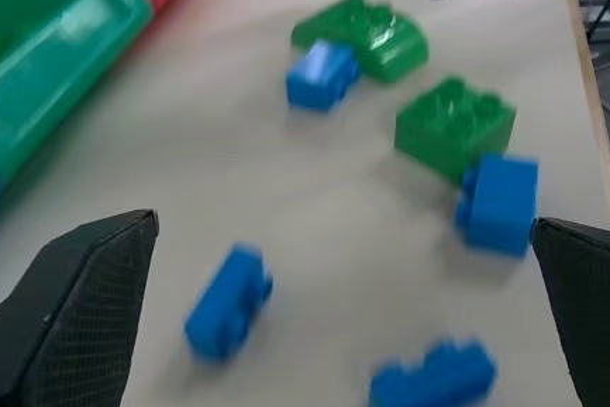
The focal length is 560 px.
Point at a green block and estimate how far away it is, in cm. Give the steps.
Location: (388, 41)
Opposite edges: (316, 15), (425, 60)
Apparent span = √((425 - 316)² + (60 - 15)²) = 118 px
Physical span ≈ 5.9 cm
Distance = focal length · physical span / apparent span = 560 · 5.9 / 118 = 28.0 cm
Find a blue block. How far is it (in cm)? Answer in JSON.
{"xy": [407, 399], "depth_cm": 13.7}
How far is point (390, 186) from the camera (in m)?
0.212
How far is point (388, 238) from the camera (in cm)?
19.3
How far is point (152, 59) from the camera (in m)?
0.282
